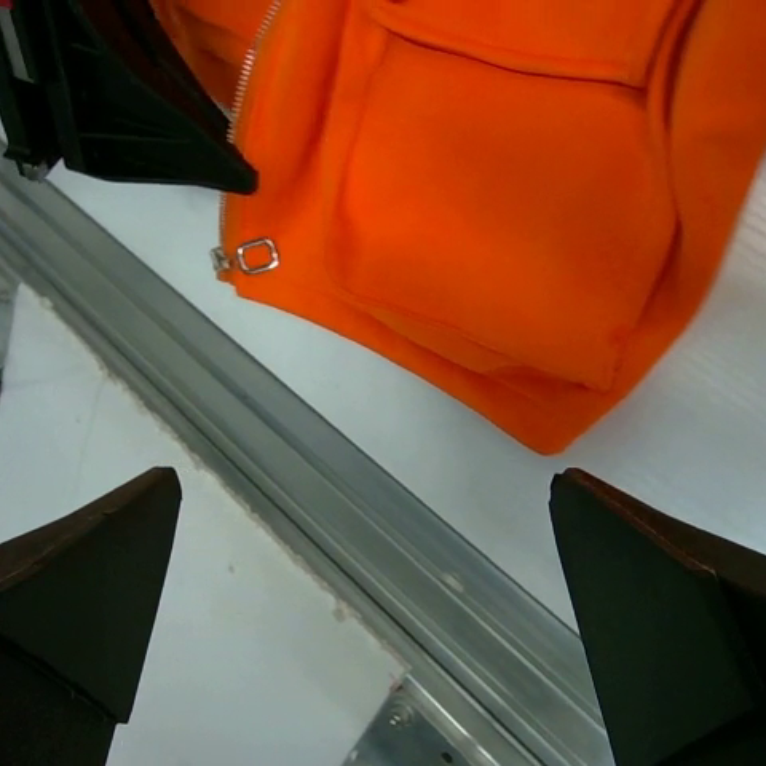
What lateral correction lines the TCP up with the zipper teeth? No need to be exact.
6 cm to the left
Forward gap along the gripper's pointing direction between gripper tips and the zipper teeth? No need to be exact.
21 cm
